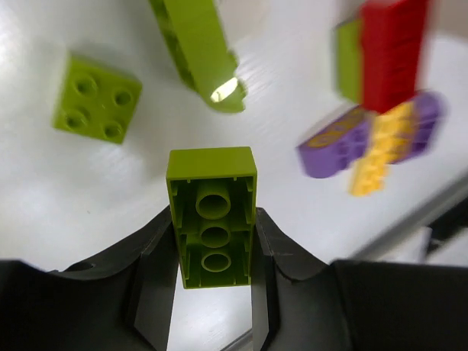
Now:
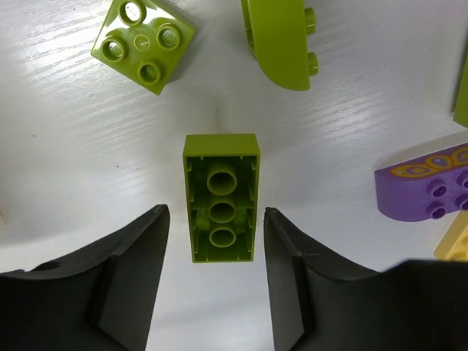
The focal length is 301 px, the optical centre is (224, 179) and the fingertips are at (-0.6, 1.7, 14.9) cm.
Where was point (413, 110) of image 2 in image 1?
[312, 95]
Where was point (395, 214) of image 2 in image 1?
[318, 175]
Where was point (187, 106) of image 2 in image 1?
[144, 144]
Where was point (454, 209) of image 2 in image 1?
[354, 158]
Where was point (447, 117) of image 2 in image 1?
[333, 95]
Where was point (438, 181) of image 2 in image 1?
[342, 143]
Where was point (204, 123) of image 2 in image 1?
[162, 155]
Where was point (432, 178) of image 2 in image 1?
[337, 142]
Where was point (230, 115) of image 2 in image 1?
[182, 141]
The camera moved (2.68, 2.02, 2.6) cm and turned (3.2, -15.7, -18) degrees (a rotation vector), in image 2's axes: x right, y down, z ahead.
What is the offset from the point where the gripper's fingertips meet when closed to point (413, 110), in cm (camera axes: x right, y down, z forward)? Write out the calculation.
Same point in image 1: (312, 95)
Lens distortion: small
With the camera's turn undone = (312, 95) rotated by (-3.2, 15.7, 18) degrees = (432, 151)
Parallax in y = 151 - 110 = 41 px
Pixels from centre = 151 - 179 = -28 px
Depth = (focal length * move down - pixels from centre * move ahead) / parallax = (301 * 2.02 - (-28) * 2.6) / 41 = (608.02 - (-72.8)) / 41 = 680.82 / 41 = 16.6 cm
Right of the camera ~ 10.6 cm
Down from the camera ~ -3.9 cm
Offset = (right, down, depth) - fingertips = (10.6, -3.9, 16.6) - (-0.6, 1.7, 14.9) = (11.2, -5.6, 1.7) cm
Between the fingers? no
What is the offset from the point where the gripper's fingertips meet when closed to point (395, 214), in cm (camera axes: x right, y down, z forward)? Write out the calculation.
Same point in image 1: (318, 175)
Lens distortion: small
With the camera's turn undone = (318, 175) rotated by (-3.2, 15.7, 18) degrees = (412, 240)
Parallax in y = 240 - 214 = 26 px
Pixels from centre = 240 - 179 = 61 px
Depth = (focal length * move down - pixels from centre * move ahead) / parallax = (301 * 2.02 - 61 * 2.6) / 26 = (608.02 - 158.6) / 26 = 449.42 / 26 = 17.3 cm
Right of the camera = (x - centre x) * depth / focal length = (395 - 224) * 17.3 / 301 = 9.8 cm
Down from the camera = (y - centre y) * depth / focal length = (214 - 179) * 17.3 / 301 = 2.0 cm
Offset = (right, down, depth) - fingertips = (9.8, 2.0, 17.3) - (-0.6, 1.7, 14.9) = (10.4, 0.3, 2.4) cm
Between the fingers? no
